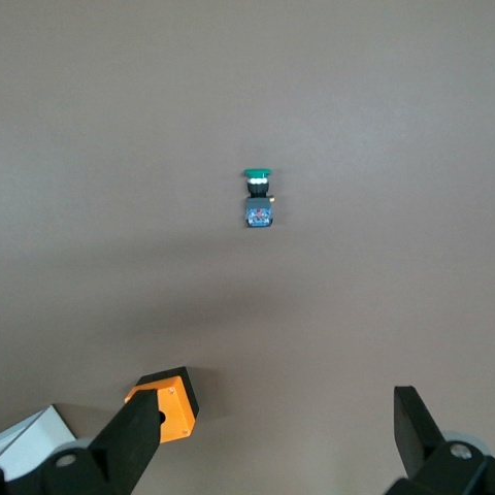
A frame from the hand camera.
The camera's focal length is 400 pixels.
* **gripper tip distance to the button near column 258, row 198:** 39.9 cm.
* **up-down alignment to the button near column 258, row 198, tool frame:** Up 8.4 cm.
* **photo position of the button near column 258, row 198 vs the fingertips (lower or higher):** Higher.
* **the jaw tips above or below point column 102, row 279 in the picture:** Below.
